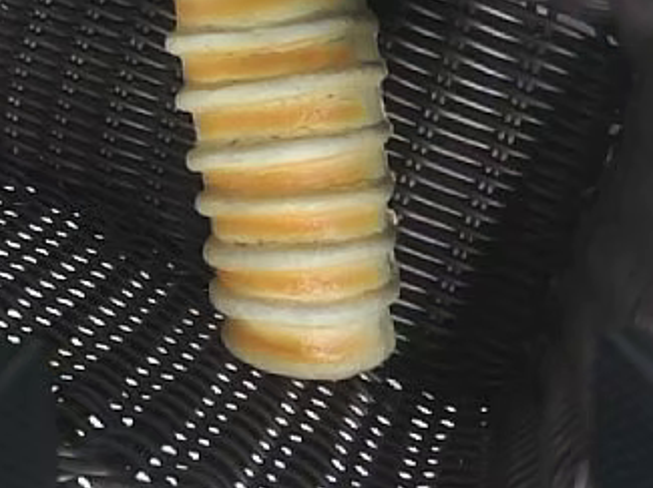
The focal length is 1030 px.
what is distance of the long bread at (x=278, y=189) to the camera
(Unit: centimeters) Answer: 28.7cm.
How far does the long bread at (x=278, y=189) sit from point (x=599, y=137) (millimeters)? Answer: roughly 101mm
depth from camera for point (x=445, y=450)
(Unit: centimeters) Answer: Looks like 31.5cm.
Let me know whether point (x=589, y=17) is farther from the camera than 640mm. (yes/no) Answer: No.
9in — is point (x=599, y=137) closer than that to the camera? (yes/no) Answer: No.
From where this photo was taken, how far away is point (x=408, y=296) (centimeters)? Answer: Point (x=408, y=296) sits about 33.4cm away.
